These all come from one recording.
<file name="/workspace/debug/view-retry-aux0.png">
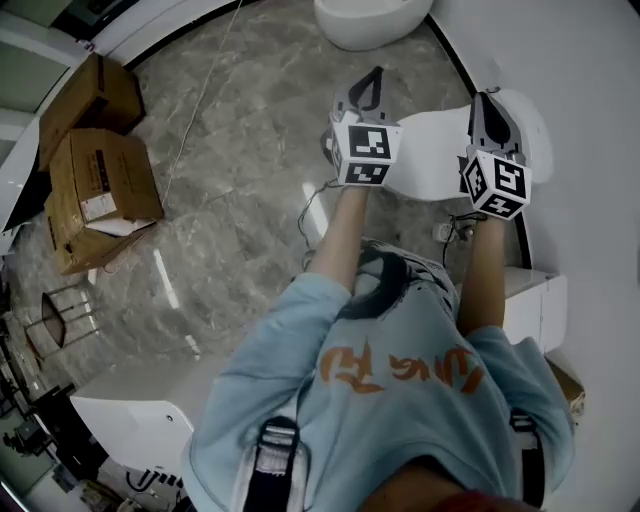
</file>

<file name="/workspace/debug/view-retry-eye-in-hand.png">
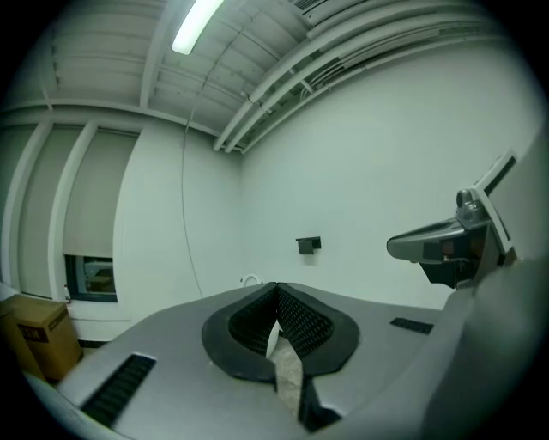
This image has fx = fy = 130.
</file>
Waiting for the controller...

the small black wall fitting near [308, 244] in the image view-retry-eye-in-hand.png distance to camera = 39.5 in.
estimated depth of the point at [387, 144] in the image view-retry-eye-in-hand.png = 26.6 in.
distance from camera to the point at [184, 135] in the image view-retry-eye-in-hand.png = 58.3 in.
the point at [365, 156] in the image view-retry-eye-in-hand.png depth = 31.3 in.
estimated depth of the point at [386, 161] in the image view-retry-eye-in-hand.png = 27.2 in.
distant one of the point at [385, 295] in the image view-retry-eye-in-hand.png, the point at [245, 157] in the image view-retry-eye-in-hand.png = The point at [245, 157] in the image view-retry-eye-in-hand.png.
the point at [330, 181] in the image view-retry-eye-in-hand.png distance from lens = 39.3 in.
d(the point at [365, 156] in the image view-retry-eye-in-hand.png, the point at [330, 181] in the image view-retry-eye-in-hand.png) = 13.2 in.
